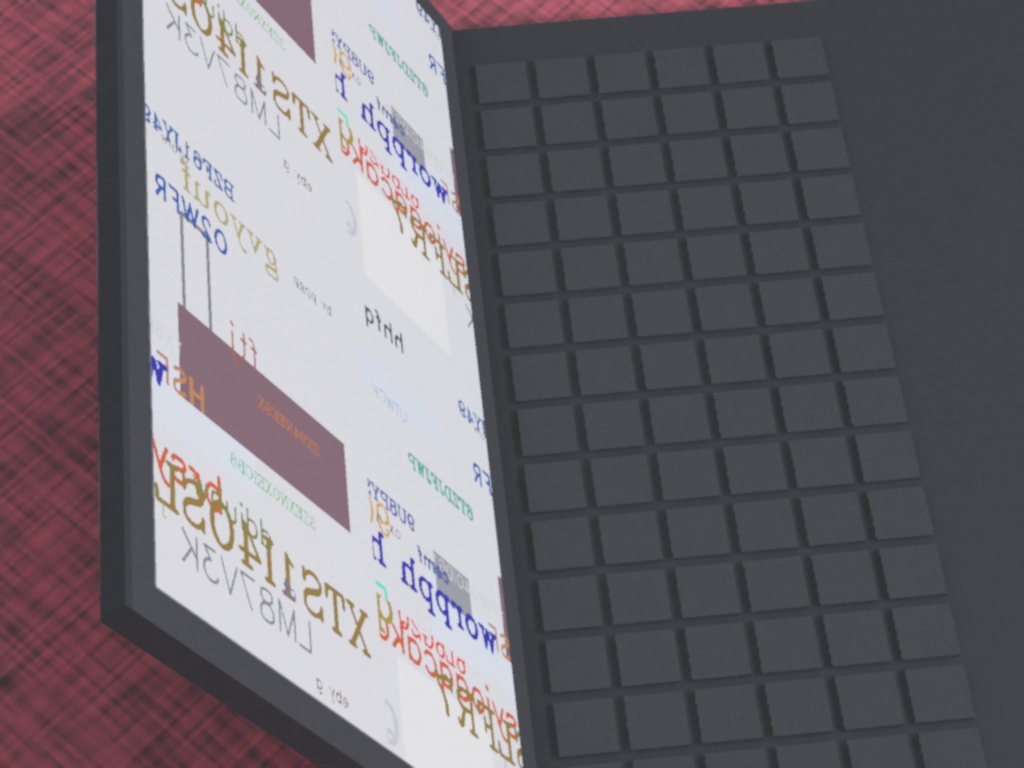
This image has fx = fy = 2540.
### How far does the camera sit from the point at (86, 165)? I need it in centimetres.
I'd estimate 80.1 cm.

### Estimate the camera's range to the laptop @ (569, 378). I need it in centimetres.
I'd say 73.8 cm.

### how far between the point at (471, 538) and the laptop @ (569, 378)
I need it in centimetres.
Roughly 7.7 cm in a straight line.

